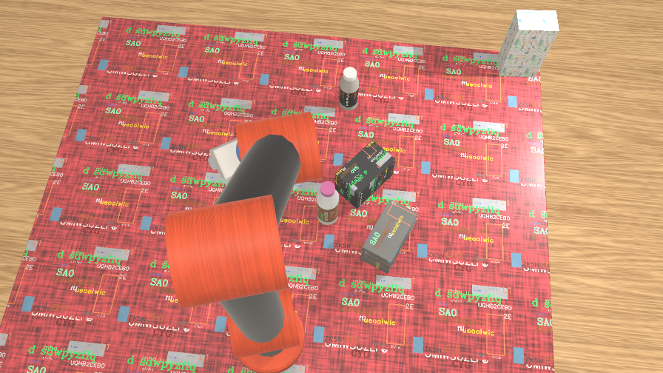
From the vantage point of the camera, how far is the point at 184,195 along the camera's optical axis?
142.0 centimetres

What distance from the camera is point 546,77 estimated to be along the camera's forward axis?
2695 millimetres

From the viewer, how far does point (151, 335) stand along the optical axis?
4.217 feet

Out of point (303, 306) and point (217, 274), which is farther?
point (303, 306)

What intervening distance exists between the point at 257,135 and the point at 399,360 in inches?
23.40

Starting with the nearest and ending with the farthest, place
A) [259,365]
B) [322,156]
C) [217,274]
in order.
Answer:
[217,274], [259,365], [322,156]

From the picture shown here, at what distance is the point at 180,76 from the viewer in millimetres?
1559

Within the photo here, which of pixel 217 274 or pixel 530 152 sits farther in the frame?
pixel 530 152

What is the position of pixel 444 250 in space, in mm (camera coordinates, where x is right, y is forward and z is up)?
(246, 1369, -140)

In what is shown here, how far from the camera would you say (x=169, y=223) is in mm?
671

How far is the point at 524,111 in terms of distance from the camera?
4.996 ft

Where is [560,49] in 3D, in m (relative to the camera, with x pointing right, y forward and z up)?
(1.006, 2.759, 0.603)

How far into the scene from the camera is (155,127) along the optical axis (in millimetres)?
1496

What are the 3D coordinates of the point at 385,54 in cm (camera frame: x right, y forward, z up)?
(13.6, 159.2, 33.5)

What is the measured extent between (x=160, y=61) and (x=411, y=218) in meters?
0.756

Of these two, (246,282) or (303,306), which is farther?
(303,306)

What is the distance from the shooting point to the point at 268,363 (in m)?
1.229

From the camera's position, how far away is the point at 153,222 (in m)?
1.392

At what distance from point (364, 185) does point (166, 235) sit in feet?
2.405

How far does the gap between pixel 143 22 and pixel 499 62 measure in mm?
916

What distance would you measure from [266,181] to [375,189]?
647mm

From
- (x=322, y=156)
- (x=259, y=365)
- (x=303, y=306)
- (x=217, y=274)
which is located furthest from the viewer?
(x=322, y=156)

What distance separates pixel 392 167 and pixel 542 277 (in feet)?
1.308
